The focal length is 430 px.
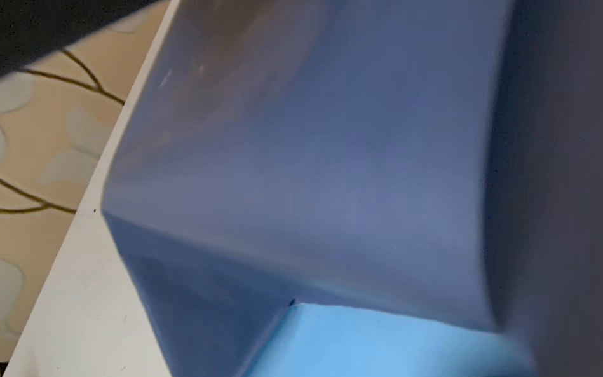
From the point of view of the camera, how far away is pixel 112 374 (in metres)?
0.306

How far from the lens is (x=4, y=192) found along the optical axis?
1.950 feet

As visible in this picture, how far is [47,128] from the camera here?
1.982ft

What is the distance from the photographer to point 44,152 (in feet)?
1.987

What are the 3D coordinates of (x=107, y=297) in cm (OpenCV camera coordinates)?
(-13.7, 7.9, 36.8)

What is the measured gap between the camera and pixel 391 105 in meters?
0.049

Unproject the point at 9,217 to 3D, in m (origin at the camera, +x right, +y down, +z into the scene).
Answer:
(-0.317, 0.035, 0.600)

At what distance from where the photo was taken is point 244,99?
79mm

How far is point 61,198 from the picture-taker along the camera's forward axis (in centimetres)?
61.9

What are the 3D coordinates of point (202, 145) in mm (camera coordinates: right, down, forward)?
(-16, -7, 85)

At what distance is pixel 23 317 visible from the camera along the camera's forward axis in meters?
0.618

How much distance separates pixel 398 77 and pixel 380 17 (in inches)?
0.44

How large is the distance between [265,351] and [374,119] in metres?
0.138

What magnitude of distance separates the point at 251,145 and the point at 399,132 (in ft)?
0.097

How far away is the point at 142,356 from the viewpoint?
0.911ft
